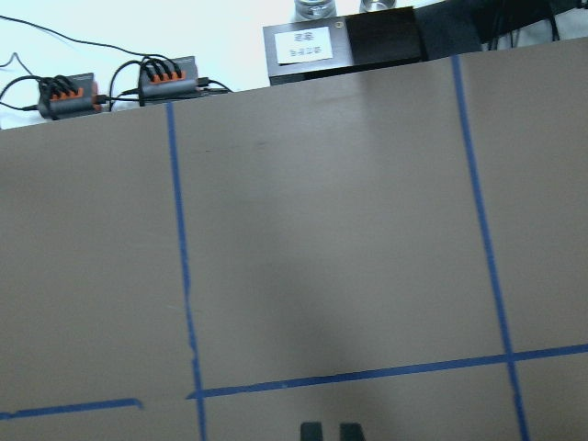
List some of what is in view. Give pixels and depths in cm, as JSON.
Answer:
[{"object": "black box", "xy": [367, 38], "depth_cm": 62.8}]

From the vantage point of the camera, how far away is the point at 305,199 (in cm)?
57.6

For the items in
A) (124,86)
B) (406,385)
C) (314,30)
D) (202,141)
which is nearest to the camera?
(406,385)

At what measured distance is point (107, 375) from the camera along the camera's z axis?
1.889 ft

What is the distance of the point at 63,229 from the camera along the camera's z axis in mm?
604

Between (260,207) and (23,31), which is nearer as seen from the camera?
(260,207)

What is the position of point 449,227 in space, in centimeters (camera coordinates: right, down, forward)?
(20.2, 1.1, 55.5)

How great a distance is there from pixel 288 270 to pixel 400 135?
0.773 ft

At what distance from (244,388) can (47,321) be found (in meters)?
0.29

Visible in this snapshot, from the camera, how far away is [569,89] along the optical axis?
0.56m

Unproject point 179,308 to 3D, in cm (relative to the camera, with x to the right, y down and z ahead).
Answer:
(-15.7, 12.1, 57.7)

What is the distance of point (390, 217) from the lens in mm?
563

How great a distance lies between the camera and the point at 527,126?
22.03 inches

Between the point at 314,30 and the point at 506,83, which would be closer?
the point at 506,83

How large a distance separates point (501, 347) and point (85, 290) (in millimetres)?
557

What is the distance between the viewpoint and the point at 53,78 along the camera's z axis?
0.70 metres

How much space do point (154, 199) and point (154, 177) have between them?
0.103ft

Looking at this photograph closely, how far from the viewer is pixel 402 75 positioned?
0.58 metres
